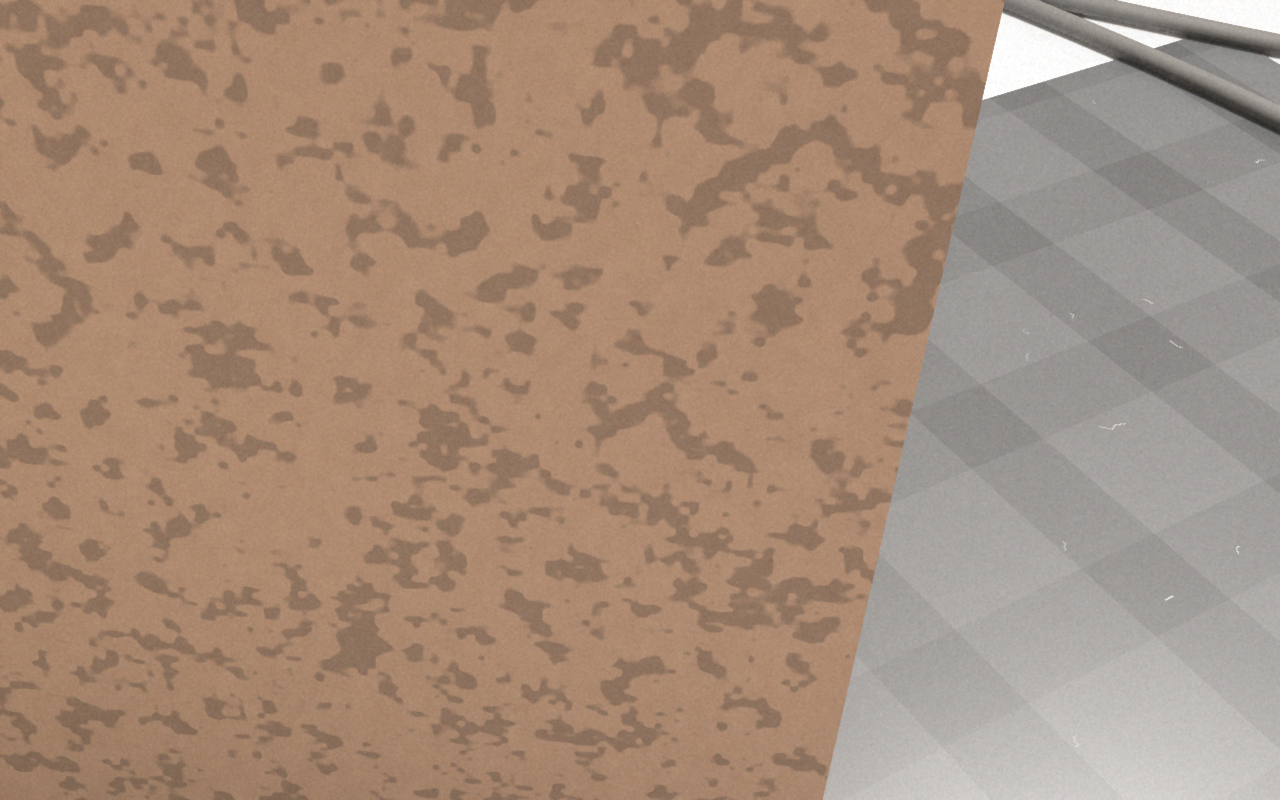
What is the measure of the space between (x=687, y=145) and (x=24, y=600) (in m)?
0.09

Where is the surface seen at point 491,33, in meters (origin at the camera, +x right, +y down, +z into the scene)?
(-0.011, -0.028, 0.132)

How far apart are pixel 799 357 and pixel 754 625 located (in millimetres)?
35

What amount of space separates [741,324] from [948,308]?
284mm

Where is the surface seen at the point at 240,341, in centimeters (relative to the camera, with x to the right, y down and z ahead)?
(-3.6, -0.5, 15.4)

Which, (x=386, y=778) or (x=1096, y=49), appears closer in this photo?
(x=386, y=778)

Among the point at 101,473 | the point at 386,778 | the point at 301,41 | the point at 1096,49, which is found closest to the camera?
the point at 301,41

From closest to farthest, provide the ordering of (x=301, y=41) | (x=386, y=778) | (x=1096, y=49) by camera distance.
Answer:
1. (x=301, y=41)
2. (x=386, y=778)
3. (x=1096, y=49)

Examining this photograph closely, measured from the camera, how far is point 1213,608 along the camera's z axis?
352mm

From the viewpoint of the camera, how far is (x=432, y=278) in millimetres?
148

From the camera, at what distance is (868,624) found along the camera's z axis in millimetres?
342

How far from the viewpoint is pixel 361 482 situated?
6.46 inches

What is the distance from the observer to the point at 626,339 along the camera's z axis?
15.1 cm

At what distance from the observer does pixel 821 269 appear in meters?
0.14

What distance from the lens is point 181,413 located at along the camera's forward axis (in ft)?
0.53

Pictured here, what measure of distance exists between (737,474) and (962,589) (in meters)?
0.20

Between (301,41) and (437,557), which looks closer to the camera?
(301,41)

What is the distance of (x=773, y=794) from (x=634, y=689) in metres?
0.02

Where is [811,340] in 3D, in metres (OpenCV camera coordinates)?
(0.015, -0.005, 0.149)

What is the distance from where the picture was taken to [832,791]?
31.1 cm

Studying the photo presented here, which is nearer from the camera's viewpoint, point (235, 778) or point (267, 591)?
point (267, 591)

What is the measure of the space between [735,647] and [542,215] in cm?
5.5

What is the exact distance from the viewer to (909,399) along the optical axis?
15.3 cm
